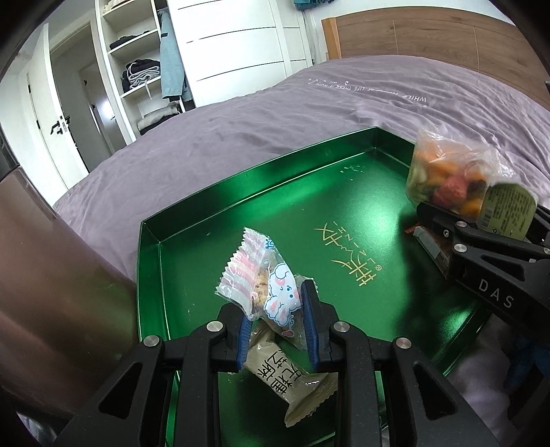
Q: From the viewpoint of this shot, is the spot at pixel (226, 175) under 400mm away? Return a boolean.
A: true
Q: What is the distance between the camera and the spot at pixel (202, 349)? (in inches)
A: 2.5in.
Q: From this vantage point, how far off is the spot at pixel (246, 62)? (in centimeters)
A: It's about 101.9cm away.
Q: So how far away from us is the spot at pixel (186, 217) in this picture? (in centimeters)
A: 19.6cm, roughly.
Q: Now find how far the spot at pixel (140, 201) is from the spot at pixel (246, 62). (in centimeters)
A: Around 129.8cm.
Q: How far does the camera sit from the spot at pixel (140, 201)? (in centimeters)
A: It's about 24.7cm away.
